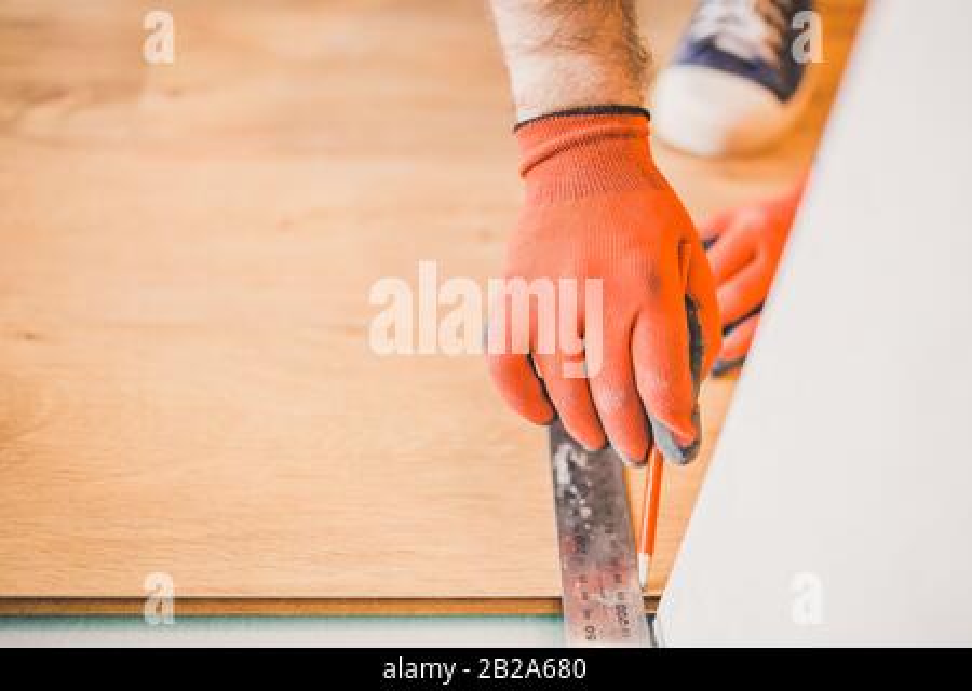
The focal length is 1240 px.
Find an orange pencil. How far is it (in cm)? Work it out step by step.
Pixel: (655, 482)
Edge pixels: (642, 586), (685, 245)
Apparent size = √((685 − 642)² + (586 − 245)²) = 344 px
Physical size ≈ 18.2 cm
Depth = focal length × physical size / apparent size = 1240 × 18.2 / 344 = 65.6 cm
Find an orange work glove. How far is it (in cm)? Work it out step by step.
Pixel: (636, 279)
Edge pixels: (584, 111), (631, 461)
Apparent size = √((631 − 584)² + (461 − 111)²) = 353 px
Physical size ≈ 17.7 cm
Depth = focal length × physical size / apparent size = 1240 × 17.7 / 353 = 62.2 cm
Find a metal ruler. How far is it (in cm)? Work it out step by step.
Pixel: (595, 547)
Edge pixels: (558, 422), (612, 644)
Apparent size = √((612 − 558)² + (644 − 422)²) = 228 px
Physical size ≈ 12.1 cm
Depth = focal length × physical size / apparent size = 1240 × 12.1 / 228 = 65.8 cm
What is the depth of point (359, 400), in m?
0.71
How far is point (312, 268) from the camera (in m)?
0.78
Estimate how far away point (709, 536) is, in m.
0.58
